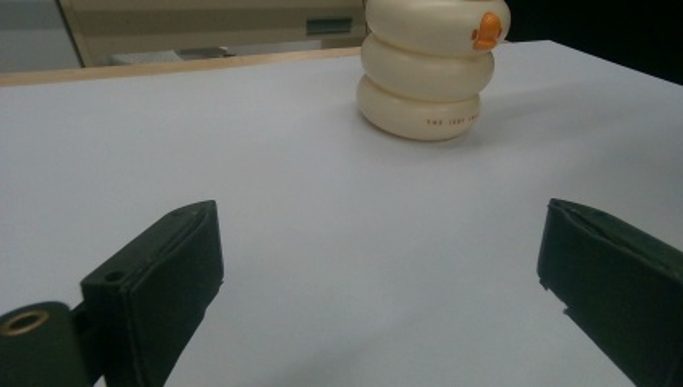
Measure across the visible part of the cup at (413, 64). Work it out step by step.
Physical span: about 9.5 cm
Endpoints: (361, 59), (491, 73)
Apparent span = sqrt((491 - 361)^2 + (73 - 59)^2) = 131 px
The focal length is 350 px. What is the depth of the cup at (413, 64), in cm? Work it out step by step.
Depth = focal length * physical span / apparent span = 350 * 9.5 / 131 = 25.4 cm
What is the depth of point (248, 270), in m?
0.166
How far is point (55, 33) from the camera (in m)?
1.045
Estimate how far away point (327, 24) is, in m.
1.469
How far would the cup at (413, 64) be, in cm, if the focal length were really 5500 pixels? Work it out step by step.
Depth = focal length * physical span / apparent span = 5500 * 9.5 / 131 = 398.9 cm
